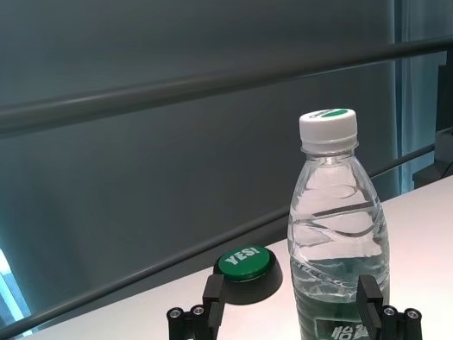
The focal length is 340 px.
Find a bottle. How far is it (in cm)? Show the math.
Location: (338, 242)
Endpoints: (288, 233), (386, 233)
Apparent size = 386 − 288 = 98 px
Real size ≈ 5.9 cm
Distance = focal length × real size / apparent size = 340 × 5.9 / 98 = 20.5 cm
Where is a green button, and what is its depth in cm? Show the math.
Location: (242, 264)
Endpoints: (219, 267), (269, 259)
Apparent size = √((269 − 219)² + (267 − 259)²) = 51 px
Real size ≈ 6.2 cm
Distance = focal length × real size / apparent size = 340 × 6.2 / 51 = 41.3 cm
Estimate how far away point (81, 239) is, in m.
0.845
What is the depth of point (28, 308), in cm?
82.2
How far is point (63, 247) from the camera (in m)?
0.827
